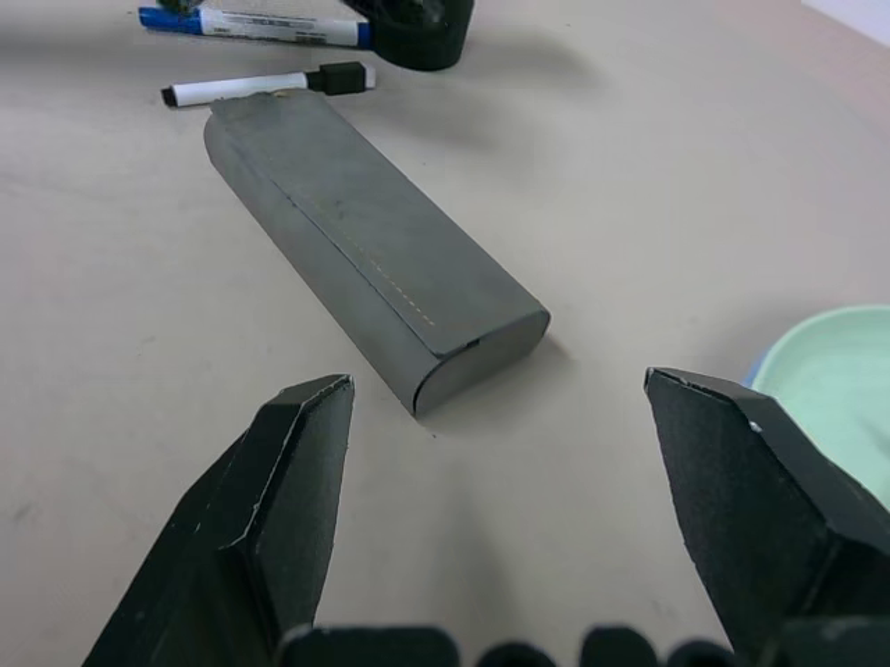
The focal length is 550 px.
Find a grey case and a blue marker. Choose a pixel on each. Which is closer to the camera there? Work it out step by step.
Grey case: at (369, 229), depth: about 17.4 cm
Blue marker: at (257, 24), depth: about 28.6 cm
Comparison: 17.4 < 28.6
Closer: grey case
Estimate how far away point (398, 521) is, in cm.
14.5
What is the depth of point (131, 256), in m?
0.188
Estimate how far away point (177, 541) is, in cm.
6.0
